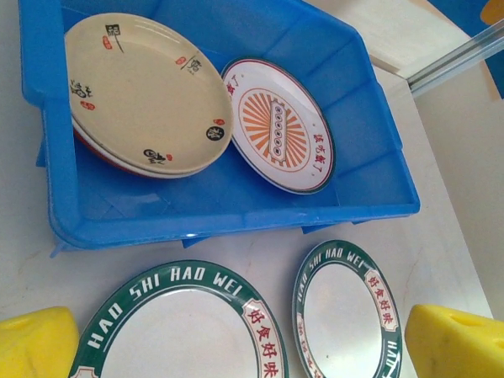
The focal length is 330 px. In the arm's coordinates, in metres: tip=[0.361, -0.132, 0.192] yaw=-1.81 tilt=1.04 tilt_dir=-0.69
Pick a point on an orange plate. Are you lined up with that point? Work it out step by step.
Orange plate: pixel (278, 125)
Going straight down, the gripper lands at: (94, 341)
Offset right in the image ~ 0.172 m
Offset up in the image ~ 0.243 m
Image right, in the arm's axes = (cos(yaw), sin(yaw)) = (cos(-1.81), sin(-1.81)) = (-0.237, -0.972)
Image up, in the arm's axes = (-sin(yaw), cos(yaw)) = (0.972, -0.237)
Move = offset right * image right + offset up * image up = 0.172 * (-0.237, -0.972) + 0.243 * (0.972, -0.237) = (0.195, -0.225) m
Target = tip + move = (0.361, -0.132) + (0.195, -0.225) = (0.556, -0.357) m
Distance to move = sqrt(0.195**2 + (-0.225)**2) = 0.298 m
Lined up (within 0.02 m)? 0.298 >= 0.02, so no
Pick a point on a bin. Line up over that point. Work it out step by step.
Bin: pixel (218, 200)
Going straight down, the gripper lands at: (94, 341)
Offset right in the image ~ 0.097 m
Offset up in the image ~ 0.128 m
Image right, in the arm's axes = (cos(yaw), sin(yaw)) = (cos(-1.81), sin(-1.81)) = (-0.237, -0.972)
Image up, in the arm's axes = (-sin(yaw), cos(yaw)) = (0.972, -0.237)
Move = offset right * image right + offset up * image up = 0.097 * (-0.237, -0.972) + 0.128 * (0.972, -0.237) = (0.101, -0.125) m
Target = tip + move = (0.361, -0.132) + (0.101, -0.125) = (0.462, -0.257) m
Distance to move = sqrt(0.101**2 + (-0.125)**2) = 0.161 m
Lined up before the move (within 0.02 m)? 0.161 >= 0.02, so no
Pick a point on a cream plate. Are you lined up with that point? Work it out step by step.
Cream plate: pixel (146, 91)
Going straight down, the gripper lands at: (94, 341)
Offset right in the image ~ 0.006 m
Offset up in the image ~ 0.201 m
Image right, in the arm's axes = (cos(yaw), sin(yaw)) = (cos(-1.81), sin(-1.81)) = (-0.237, -0.972)
Image up, in the arm's axes = (-sin(yaw), cos(yaw)) = (0.972, -0.237)
Move = offset right * image right + offset up * image up = 0.006 * (-0.237, -0.972) + 0.201 * (0.972, -0.237) = (0.194, -0.053) m
Target = tip + move = (0.361, -0.132) + (0.194, -0.053) = (0.555, -0.185) m
Distance to move = sqrt(0.194**2 + (-0.053)**2) = 0.201 m
Lined up (within 0.02 m)? 0.201 >= 0.02, so no
